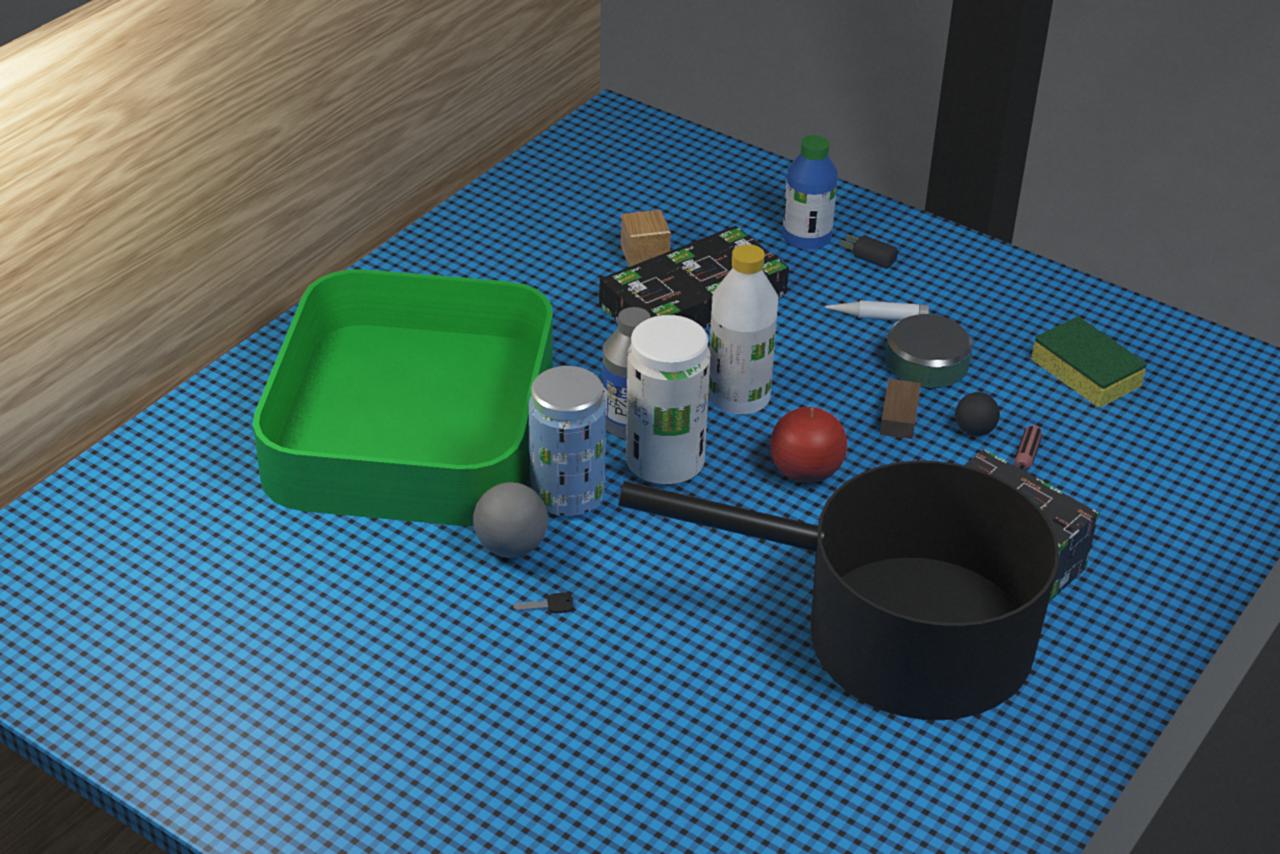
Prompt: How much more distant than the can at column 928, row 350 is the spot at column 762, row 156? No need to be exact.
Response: 0.3 m

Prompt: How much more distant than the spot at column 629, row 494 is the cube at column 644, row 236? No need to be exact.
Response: 0.5 m

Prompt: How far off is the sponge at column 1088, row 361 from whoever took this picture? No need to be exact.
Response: 2.0 m

